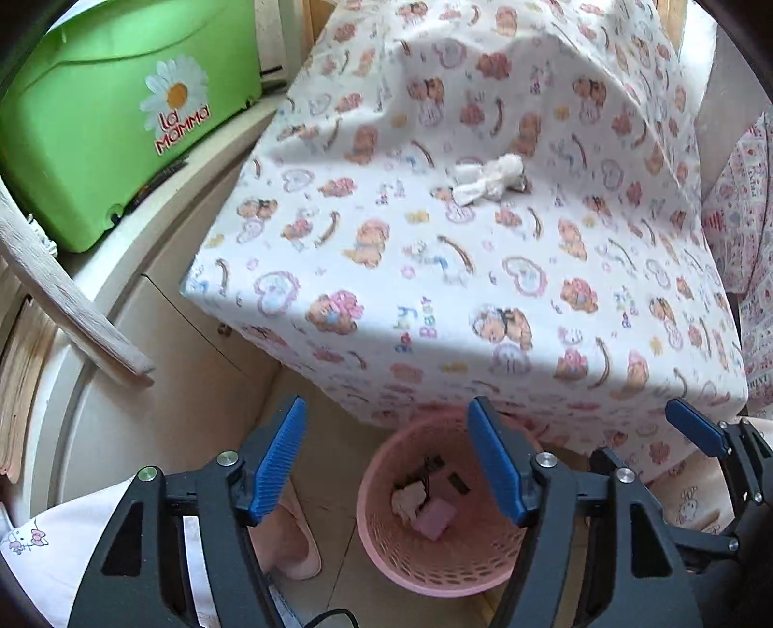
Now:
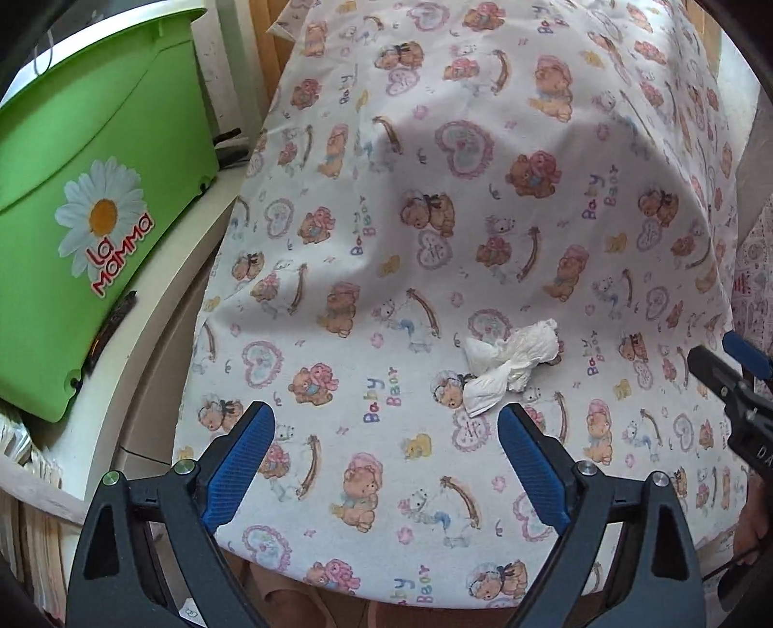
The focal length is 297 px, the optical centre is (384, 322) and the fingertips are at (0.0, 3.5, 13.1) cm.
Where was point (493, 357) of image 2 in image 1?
[474, 172]
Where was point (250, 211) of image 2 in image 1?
[295, 104]
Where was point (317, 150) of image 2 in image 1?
[352, 63]
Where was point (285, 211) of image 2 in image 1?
[325, 99]
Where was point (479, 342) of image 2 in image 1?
[463, 165]
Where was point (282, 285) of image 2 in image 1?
[322, 128]
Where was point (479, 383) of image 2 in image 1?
[464, 187]
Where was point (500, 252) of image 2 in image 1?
[476, 115]
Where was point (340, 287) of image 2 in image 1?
[364, 129]
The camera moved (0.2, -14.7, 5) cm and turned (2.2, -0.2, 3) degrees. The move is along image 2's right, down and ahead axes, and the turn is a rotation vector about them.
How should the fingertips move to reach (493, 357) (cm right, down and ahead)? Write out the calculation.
Match in image 1: (474, 172)
Lens distortion: too large to triangulate
Depth by eye: about 17.8 cm
Right of the camera: about 6.9 cm
Down from the camera: about 2.2 cm
Offset = (right, down, depth) - fingertips = (6.9, 2.2, 17.8) - (0.0, 3.5, 13.1) = (6.9, -1.3, 4.7) cm
Would closing now pinch that exact spot? no
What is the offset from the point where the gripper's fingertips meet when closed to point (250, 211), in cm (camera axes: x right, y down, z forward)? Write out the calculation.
Match in image 1: (295, 104)
Lens distortion: too large to triangulate
Depth by eye: about 23.8 cm
Right of the camera: about -12.3 cm
Down from the camera: about -10.1 cm
Offset = (right, down, depth) - fingertips = (-12.3, -10.1, 23.8) - (0.0, 3.5, 13.1) = (-12.3, -13.6, 10.7) cm
Would closing now pinch that exact spot? no
